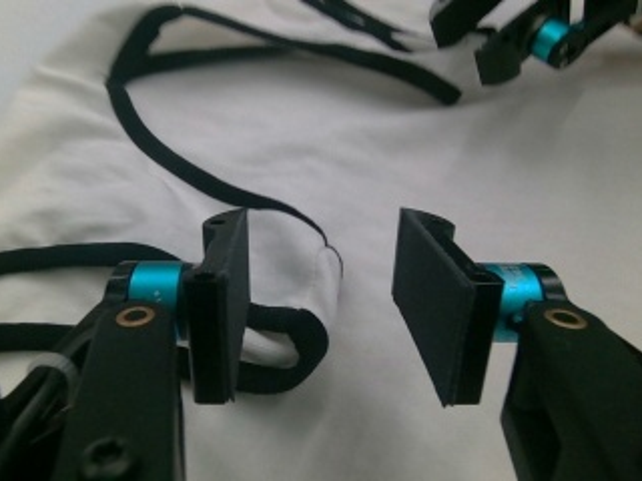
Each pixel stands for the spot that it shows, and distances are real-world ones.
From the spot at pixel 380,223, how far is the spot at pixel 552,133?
approx 111 mm

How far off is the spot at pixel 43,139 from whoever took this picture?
That's 190 mm.

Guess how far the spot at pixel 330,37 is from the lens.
Approximately 268 mm.

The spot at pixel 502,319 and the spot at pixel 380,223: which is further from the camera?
Farther: the spot at pixel 380,223

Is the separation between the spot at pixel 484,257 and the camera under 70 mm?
Nope.

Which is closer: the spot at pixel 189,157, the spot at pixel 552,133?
The spot at pixel 189,157 is in front.

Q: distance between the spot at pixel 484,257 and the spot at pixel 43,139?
Roughly 198 mm in a straight line.

